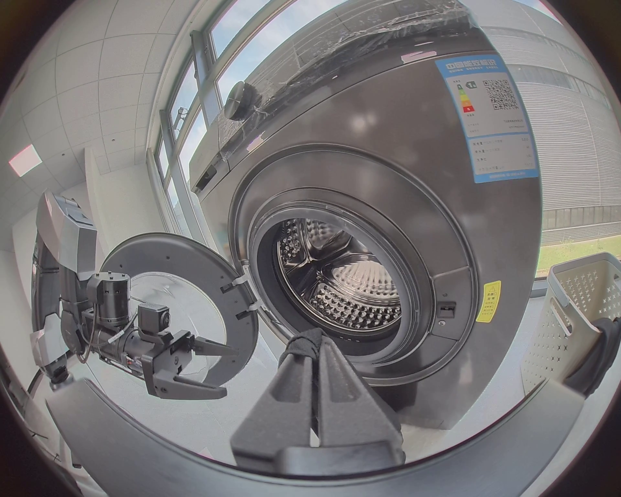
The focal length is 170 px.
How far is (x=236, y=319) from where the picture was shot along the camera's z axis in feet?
1.222

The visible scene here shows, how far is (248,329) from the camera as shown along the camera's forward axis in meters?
0.385

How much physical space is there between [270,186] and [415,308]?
0.850 ft

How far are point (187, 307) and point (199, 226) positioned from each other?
8.115 feet

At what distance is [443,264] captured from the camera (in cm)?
14.8

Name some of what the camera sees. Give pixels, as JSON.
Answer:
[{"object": "pinched cloth", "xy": [307, 343]}]

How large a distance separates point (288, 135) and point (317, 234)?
446 mm

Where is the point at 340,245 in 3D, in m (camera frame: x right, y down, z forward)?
(0.100, -0.011, 0.563)

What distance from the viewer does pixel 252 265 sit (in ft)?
1.175

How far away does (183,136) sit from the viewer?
162.8 cm

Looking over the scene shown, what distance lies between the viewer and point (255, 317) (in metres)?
0.407

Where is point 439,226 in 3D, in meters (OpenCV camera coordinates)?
(0.122, -0.021, 0.136)

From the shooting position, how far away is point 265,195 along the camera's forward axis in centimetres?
25.4

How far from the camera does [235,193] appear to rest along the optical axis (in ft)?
0.927

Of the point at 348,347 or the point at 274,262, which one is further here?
the point at 274,262

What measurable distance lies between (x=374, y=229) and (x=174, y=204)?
12.351ft

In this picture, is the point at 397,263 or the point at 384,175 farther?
the point at 397,263

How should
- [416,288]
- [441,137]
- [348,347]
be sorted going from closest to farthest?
[441,137] < [416,288] < [348,347]
